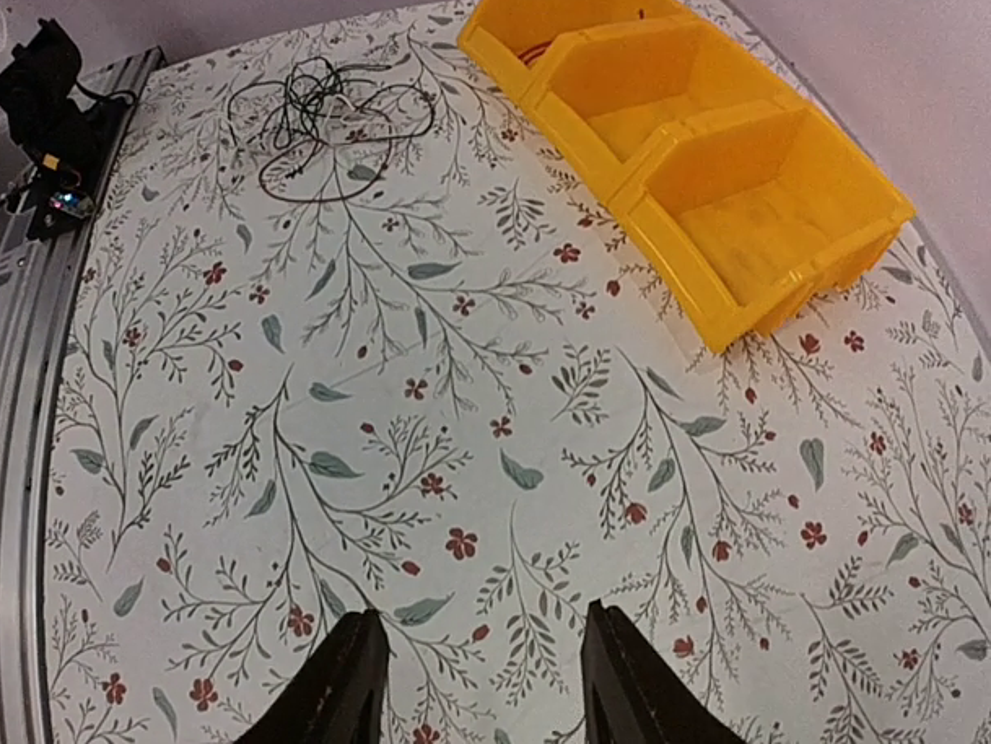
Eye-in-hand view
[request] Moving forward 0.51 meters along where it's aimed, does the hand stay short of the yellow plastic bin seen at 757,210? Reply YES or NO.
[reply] NO.
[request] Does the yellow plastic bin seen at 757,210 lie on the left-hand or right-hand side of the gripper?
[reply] Right.
